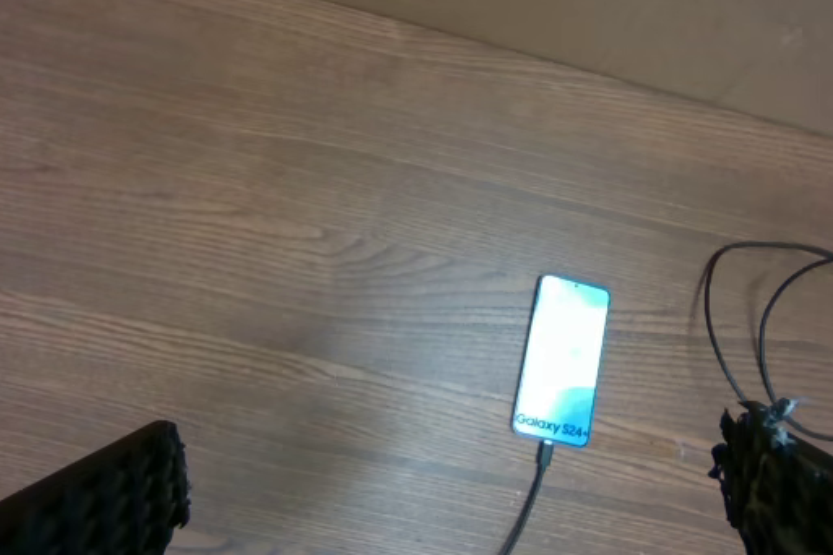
distance left right from fingers to the phone? Answer in meters. No need to be exact.
right by 0.11 m

What distance along the pointing axis separates the jaws from the phone? Answer in meters. No need to be exact.
about 0.32 m

